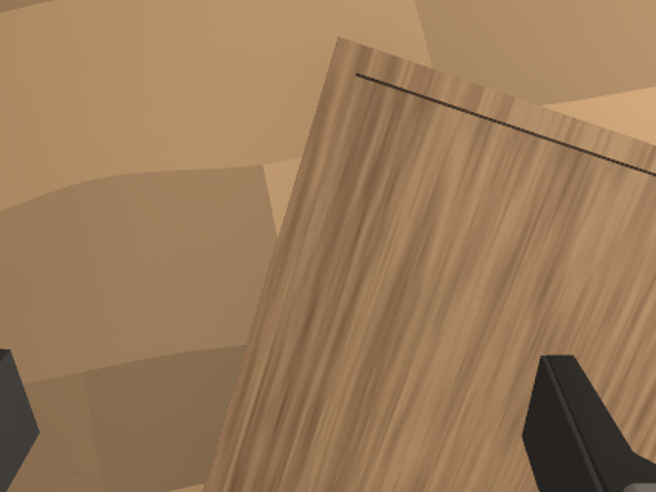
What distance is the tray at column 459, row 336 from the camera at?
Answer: About 7.6 in from the camera.
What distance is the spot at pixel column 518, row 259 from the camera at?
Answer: About 7.4 in from the camera.
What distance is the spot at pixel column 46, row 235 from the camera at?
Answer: About 7.3 in from the camera.
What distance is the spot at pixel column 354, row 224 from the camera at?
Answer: About 7.3 in from the camera.
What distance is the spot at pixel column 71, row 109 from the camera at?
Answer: About 7.0 in from the camera.
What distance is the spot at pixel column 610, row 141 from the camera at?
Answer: About 6.5 in from the camera.
